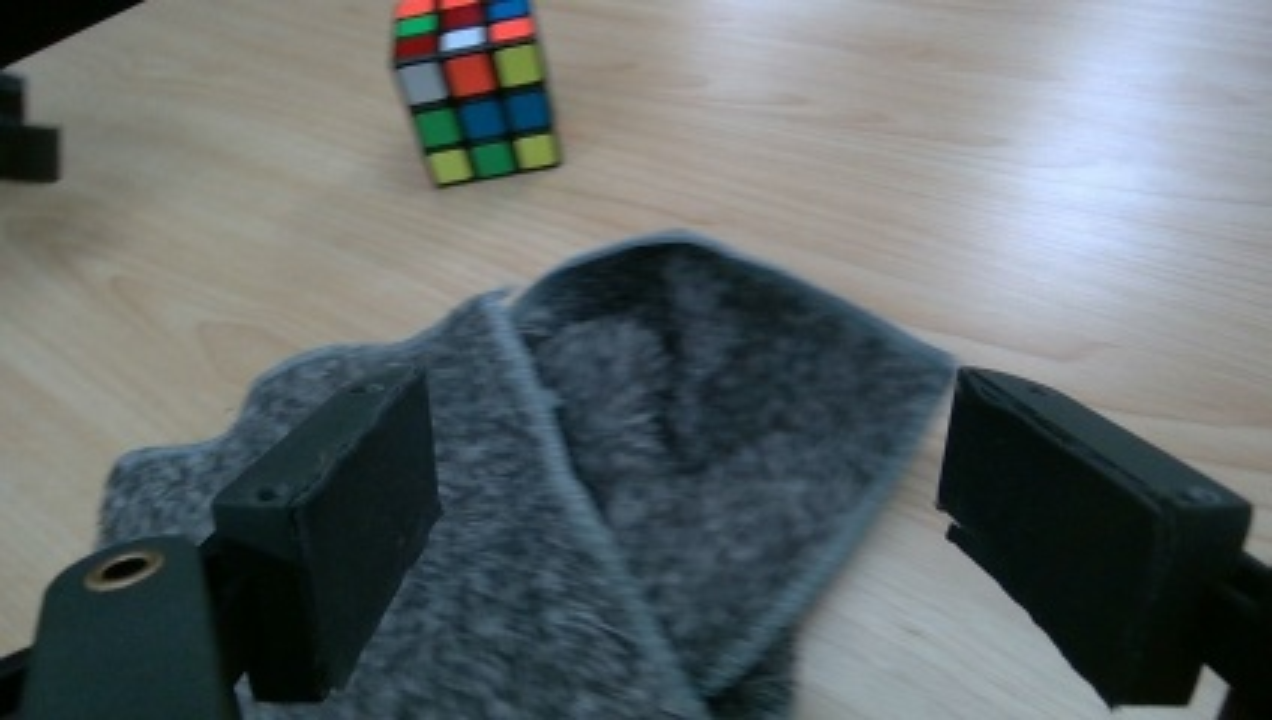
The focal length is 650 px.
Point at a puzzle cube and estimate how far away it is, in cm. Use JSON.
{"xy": [469, 67], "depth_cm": 25.3}
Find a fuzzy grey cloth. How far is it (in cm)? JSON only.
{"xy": [682, 409], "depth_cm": 18.7}
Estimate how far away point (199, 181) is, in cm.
30.8
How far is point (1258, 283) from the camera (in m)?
0.207
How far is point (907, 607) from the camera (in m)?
0.158
